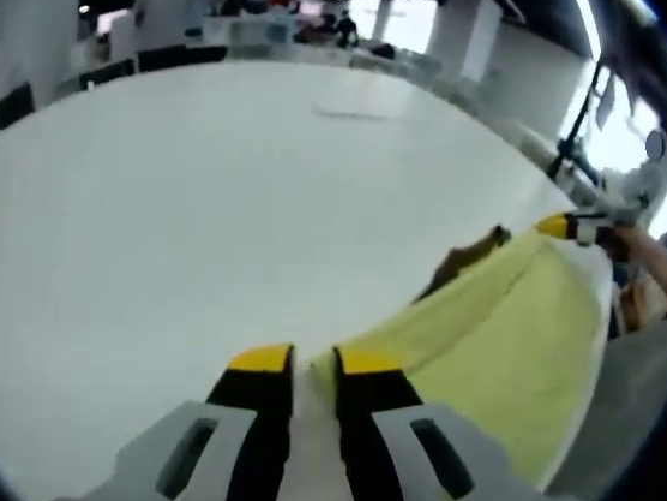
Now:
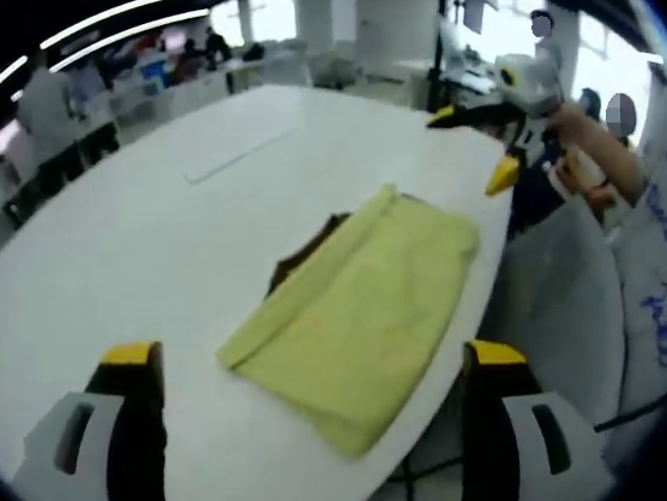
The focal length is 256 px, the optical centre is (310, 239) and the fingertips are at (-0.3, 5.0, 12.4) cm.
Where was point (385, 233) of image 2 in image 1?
[542, 274]
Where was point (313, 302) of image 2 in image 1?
[471, 330]
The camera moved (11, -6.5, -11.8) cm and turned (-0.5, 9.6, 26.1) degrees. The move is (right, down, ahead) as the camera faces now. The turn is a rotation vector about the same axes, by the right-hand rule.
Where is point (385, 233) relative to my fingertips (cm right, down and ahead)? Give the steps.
Match in image 1: (542, 274)
Lens distortion: too large to triangulate
Depth by eye ≈ 35.6 cm
Right of the camera ≈ 10.8 cm
Down from the camera ≈ -0.9 cm
Offset = (right, down, depth) − fingertips = (10.8, -0.9, 35.6) − (-0.3, 5.0, 12.4) = (11.1, -5.9, 23.2) cm
Between the fingers? no
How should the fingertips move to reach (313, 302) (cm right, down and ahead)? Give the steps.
Match in image 1: (471, 330)
Lens distortion: too large to triangulate
Depth by eye ≈ 28.8 cm
Right of the camera = (x − centre x) × depth / focal length = (313 − 310) × 28.8 / 256 = 0.3 cm
Down from the camera = (y − centre y) × depth / focal length = (302 − 239) × 28.8 / 256 = 7.1 cm
Offset = (right, down, depth) − fingertips = (0.3, 7.1, 28.8) − (-0.3, 5.0, 12.4) = (0.6, 2.1, 16.4) cm
Between the fingers? no
